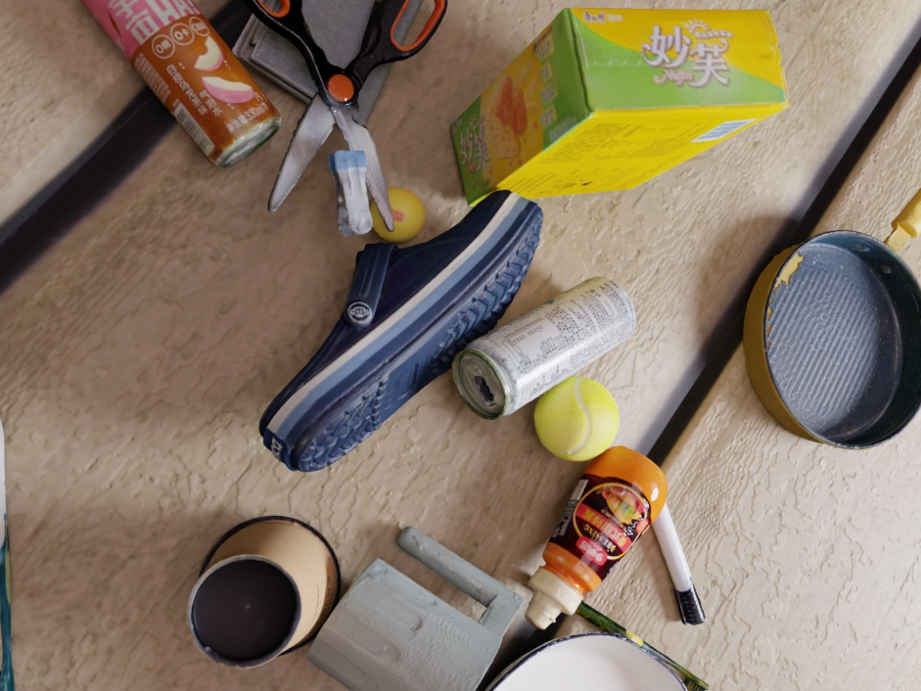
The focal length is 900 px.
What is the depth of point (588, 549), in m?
0.650
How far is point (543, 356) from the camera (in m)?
0.641
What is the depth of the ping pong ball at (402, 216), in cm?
65.6
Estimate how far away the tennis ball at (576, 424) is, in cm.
68.8
